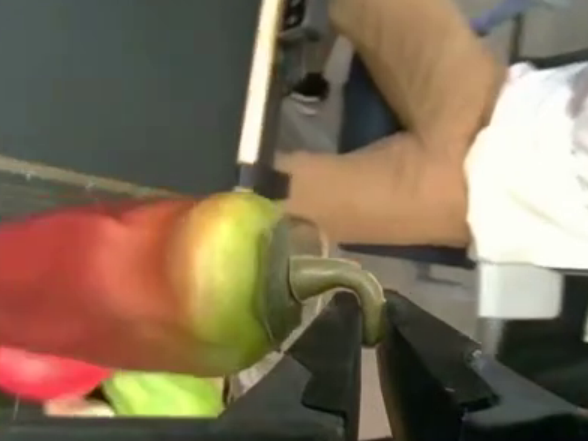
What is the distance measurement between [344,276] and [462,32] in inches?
31.48

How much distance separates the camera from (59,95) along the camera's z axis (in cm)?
37.1

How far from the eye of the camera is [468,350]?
0.236 ft

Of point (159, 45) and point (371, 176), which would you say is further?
point (371, 176)

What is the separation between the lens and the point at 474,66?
78.0 centimetres

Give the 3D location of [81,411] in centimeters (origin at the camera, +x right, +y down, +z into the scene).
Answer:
(-14.6, 13.2, 33.7)

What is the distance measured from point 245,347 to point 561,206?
683 millimetres

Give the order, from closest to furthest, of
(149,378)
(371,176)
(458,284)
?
1. (149,378)
2. (371,176)
3. (458,284)

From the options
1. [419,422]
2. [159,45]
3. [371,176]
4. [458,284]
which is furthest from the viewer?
[458,284]

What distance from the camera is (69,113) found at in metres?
0.376

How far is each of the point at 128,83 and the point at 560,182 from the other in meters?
0.569

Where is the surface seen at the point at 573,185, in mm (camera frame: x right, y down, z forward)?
(383, -48, 644)

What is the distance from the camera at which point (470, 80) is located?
77.7 cm

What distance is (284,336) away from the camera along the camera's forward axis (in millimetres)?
103

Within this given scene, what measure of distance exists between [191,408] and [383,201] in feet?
1.619

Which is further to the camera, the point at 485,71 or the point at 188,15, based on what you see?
the point at 485,71

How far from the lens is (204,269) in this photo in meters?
0.100

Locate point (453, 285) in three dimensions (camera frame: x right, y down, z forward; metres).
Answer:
(0.587, 0.240, 1.750)

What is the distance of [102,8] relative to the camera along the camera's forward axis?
1.272 feet

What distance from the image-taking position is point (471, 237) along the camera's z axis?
814 mm

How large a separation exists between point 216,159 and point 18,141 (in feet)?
0.514

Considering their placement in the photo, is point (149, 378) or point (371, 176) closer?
point (149, 378)

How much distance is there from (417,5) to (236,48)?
1.432ft
